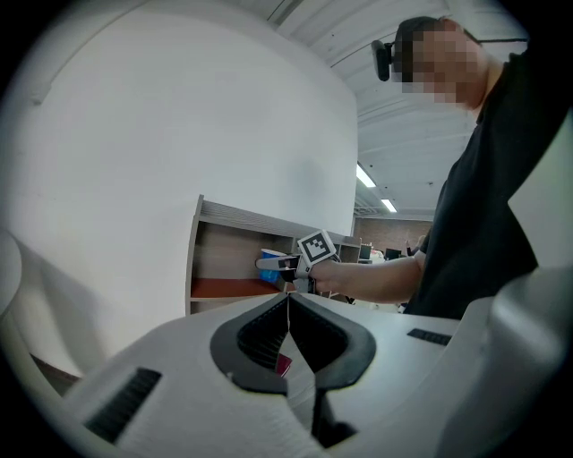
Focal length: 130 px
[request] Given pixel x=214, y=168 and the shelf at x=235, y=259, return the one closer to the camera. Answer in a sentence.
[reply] When pixel x=214, y=168 and the shelf at x=235, y=259 are compared by distance to the camera, the closer is pixel x=214, y=168.
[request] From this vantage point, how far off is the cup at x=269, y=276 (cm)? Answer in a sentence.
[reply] The estimated depth of the cup at x=269, y=276 from the camera is 34.1 centimetres.
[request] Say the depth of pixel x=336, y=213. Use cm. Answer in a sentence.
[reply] In camera coordinates, pixel x=336, y=213 has a depth of 84.6 centimetres.
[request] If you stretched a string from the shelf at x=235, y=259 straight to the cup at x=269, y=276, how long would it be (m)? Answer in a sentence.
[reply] The straight-line distance between the shelf at x=235, y=259 and the cup at x=269, y=276 is 0.204 metres.
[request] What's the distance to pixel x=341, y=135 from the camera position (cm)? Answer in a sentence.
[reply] From where the picture was taken, pixel x=341, y=135 is about 86.7 centimetres away.
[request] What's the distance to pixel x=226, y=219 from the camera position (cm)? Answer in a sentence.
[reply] The range from the camera to pixel x=226, y=219 is 43.8 centimetres.
